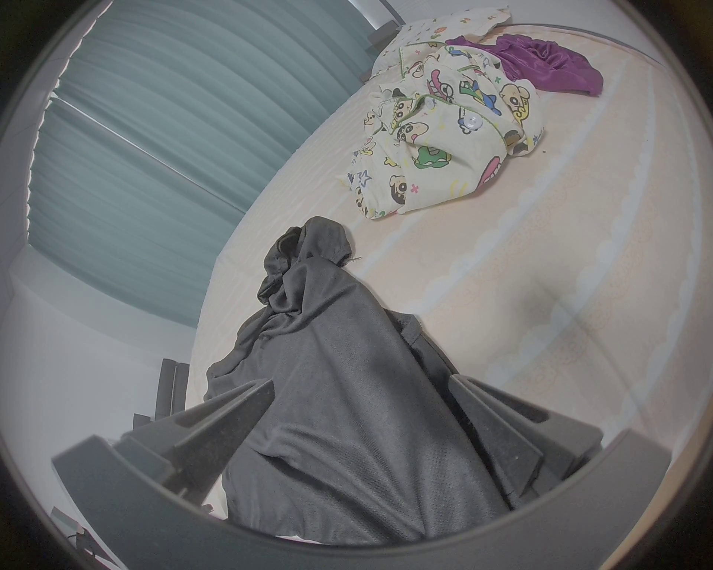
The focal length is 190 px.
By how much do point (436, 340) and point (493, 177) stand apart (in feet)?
0.524

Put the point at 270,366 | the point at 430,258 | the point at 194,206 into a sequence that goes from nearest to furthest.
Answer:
the point at 430,258
the point at 270,366
the point at 194,206

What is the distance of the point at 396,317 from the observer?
5.95 inches

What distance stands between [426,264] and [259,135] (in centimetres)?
150.9

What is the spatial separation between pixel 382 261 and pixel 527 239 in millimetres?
129

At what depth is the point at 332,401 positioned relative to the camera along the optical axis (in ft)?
0.524

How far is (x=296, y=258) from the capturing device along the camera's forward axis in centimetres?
28.8

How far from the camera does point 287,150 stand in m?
1.160

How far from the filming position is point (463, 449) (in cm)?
8.3

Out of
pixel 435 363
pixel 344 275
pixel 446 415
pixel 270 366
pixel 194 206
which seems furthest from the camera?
pixel 194 206

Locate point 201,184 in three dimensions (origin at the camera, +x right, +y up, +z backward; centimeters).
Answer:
(-113.2, 73.7, -106.9)

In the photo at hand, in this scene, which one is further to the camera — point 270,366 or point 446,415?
point 270,366

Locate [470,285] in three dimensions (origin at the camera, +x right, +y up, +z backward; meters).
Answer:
(0.084, 0.000, -0.129)

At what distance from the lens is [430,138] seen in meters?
0.147

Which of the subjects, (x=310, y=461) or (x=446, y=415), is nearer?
(x=446, y=415)

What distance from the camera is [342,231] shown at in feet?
0.786

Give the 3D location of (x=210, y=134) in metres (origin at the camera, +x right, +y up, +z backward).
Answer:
(-0.969, 1.007, -0.878)

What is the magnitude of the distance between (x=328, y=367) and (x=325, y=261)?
12.1 centimetres

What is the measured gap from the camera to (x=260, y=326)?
0.927 feet

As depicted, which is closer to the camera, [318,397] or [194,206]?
[318,397]

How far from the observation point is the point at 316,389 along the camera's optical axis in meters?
0.176

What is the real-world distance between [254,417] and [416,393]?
10.0 cm

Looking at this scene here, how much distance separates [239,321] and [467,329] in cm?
43.7
